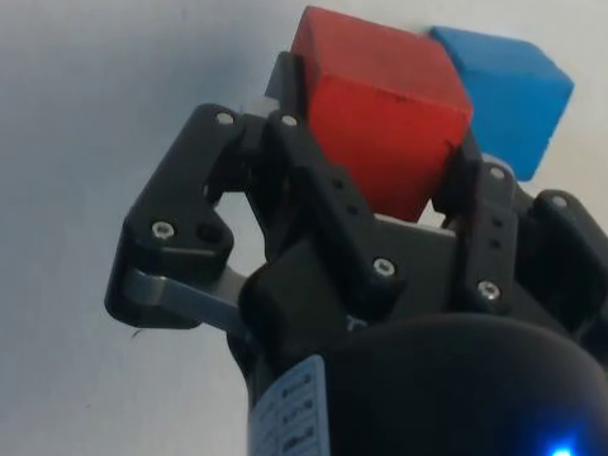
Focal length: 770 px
If you measured from the camera, would the spot at pixel (479,402) or the spot at pixel (210,384) be closer?
the spot at pixel (479,402)
Tell me how far into the scene the spot at pixel (426,112) sits, measured from the camera. No need to be exact.
211 mm
What depth does the camera see the spot at pixel (545,180) at? No need to be exact.
413 mm
